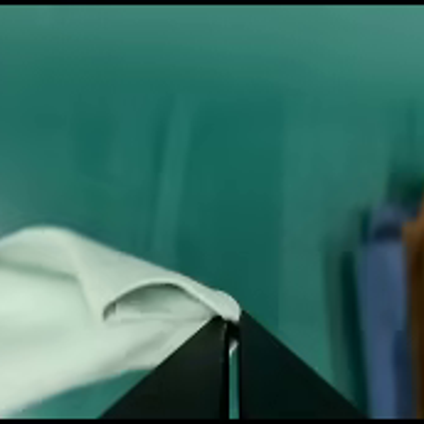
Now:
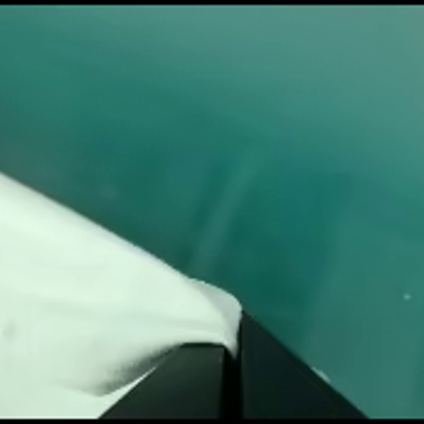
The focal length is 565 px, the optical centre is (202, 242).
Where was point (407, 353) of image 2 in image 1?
[283, 170]
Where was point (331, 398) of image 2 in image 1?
on the gripper
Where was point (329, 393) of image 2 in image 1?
on the gripper
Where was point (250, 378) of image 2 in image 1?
on the gripper
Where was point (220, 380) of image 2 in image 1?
on the gripper
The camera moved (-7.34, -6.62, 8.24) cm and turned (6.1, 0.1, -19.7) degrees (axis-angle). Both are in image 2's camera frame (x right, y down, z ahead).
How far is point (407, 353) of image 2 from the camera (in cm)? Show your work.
Same point in image 1: (283, 170)
Lens distortion: small
Corrected for the turn = (283, 170) rotated by (-6.1, -0.1, 19.7) degrees = (291, 260)
Parallax in x = 291 − 407 = -116 px
Pixels from centre = 291 − 202 = 89 px
Depth = (focal length × move right − pixels from centre × move ahead) / parallax = (565 × (-7.34) − 89 × 8.24) / (-116) = (-4147.1 − 733.36) / (-116) = -4880.46 / (-116) = 42.1 cm
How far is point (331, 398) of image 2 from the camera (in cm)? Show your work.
Same point in image 1: it moves with the camera, so can't triangulate
Depth ≈ 11.3 cm
